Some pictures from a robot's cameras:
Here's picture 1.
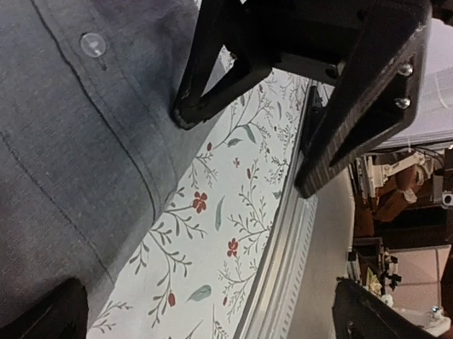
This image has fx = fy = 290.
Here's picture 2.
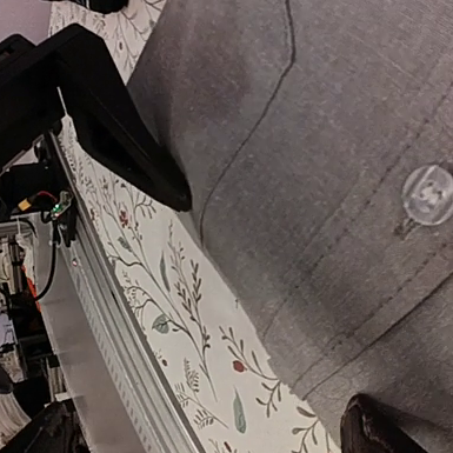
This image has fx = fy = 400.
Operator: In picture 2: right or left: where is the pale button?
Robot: right
